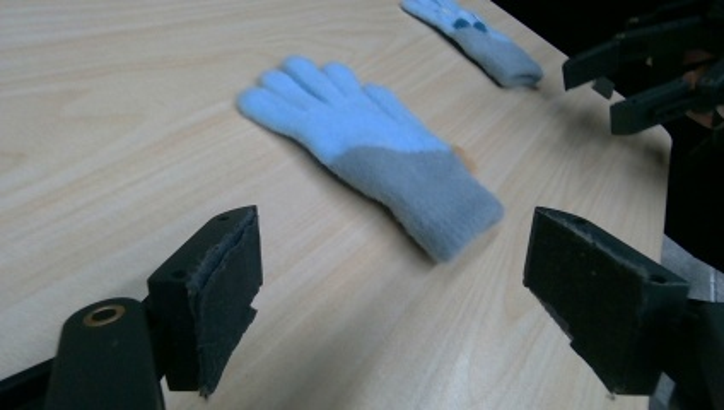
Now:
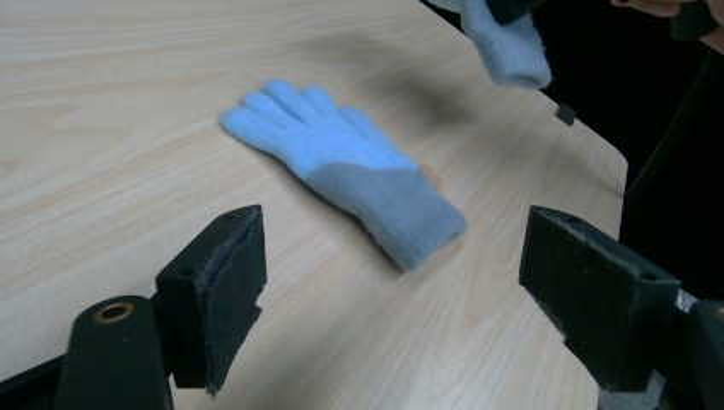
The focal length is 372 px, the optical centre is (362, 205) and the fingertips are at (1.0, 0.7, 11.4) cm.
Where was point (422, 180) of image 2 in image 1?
[454, 163]
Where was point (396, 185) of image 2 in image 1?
[427, 169]
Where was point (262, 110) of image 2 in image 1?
[280, 90]
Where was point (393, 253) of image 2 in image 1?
[426, 245]
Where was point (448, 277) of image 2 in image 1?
[483, 269]
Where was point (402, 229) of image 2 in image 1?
[435, 219]
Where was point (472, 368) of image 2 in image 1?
[512, 368]
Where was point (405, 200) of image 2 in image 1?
[437, 186]
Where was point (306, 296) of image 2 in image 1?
[333, 292]
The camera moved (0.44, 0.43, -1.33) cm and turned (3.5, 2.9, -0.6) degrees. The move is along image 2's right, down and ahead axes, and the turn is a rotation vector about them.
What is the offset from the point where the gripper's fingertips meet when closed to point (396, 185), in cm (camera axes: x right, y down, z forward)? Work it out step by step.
In image 1: (427, 169)
Lens distortion: small
Without the rotation = (427, 169) rotated by (-3.5, -2.9, 0.6) degrees = (408, 193)
Parallax in x = 408 - 396 = 12 px
Pixels from centre = 408 - 362 = 46 px
Depth = (focal length · move right - pixels from centre · move ahead) / parallax = (372 · 0.44 - 46 · (-1.33)) / 12 = (163.68 - (-61.18)) / 12 = 224.86 / 12 = 18.7 cm
Right of the camera = (x - centre x) · depth / focal length = (396 - 362) · 18.7 / 372 = 1.7 cm
Down from the camera = (y - centre y) · depth / focal length = (185 - 205) · 18.7 / 372 = -1.0 cm
From the fingertips = (right, down, depth) - fingertips = (1.7, -1.0, 18.7) - (1.0, 0.7, 11.4) = (0.7, -1.7, 7.3) cm
Between the fingers? no
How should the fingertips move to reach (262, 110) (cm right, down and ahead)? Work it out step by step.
In image 1: (280, 90)
Lens distortion: small
Without the rotation = (280, 90) rotated by (-3.5, -2.9, 0.6) degrees = (263, 112)
Parallax in y = 112 - 110 = 2 px, too small to triangulate
Depth ≈ 19.6 cm
Right of the camera = (x - centre x) · depth / focal length = (262 - 362) · 19.6 / 372 = -5.3 cm
Down from the camera = (y - centre y) · depth / focal length = (110 - 205) · 19.6 / 372 = -5.0 cm
From the fingertips = (right, down, depth) - fingertips = (-5.3, -5.0, 19.6) - (1.0, 0.7, 11.4) = (-6.3, -5.7, 8.2) cm
Between the fingers? no
